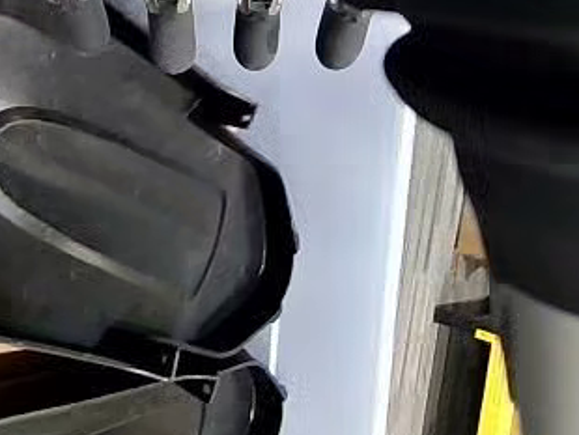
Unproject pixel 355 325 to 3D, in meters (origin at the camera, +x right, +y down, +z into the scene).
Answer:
(0.041, 0.069, 0.393)

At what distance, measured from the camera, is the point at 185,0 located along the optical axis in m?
0.146

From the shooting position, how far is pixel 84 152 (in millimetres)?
243

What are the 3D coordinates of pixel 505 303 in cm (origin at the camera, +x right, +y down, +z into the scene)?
(2.6, 1.0, 7.8)

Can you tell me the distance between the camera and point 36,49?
207 millimetres

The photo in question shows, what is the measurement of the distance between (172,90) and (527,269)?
0.226 m

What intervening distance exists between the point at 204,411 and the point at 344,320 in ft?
0.351

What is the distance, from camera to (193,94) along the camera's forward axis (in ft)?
0.914

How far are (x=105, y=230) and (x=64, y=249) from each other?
0.95 inches

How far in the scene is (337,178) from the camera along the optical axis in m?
0.383

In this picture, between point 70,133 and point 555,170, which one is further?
point 70,133

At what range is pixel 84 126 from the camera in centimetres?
23.9

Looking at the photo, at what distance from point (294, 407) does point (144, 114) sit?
0.802 ft

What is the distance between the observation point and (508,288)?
0.075 metres

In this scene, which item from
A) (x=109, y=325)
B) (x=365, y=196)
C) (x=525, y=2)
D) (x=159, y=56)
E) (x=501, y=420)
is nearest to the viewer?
(x=525, y=2)

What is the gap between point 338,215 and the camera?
386 mm

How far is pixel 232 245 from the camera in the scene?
1.181ft

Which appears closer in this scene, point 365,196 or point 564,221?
point 564,221

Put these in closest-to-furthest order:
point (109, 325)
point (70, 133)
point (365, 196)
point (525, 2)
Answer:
point (525, 2), point (70, 133), point (109, 325), point (365, 196)

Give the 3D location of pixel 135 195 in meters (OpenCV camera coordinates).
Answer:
(-0.075, -0.010, 0.276)

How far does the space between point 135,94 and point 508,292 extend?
21.3 centimetres

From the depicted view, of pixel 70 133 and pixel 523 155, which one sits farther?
pixel 70 133

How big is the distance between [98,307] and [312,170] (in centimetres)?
17.7
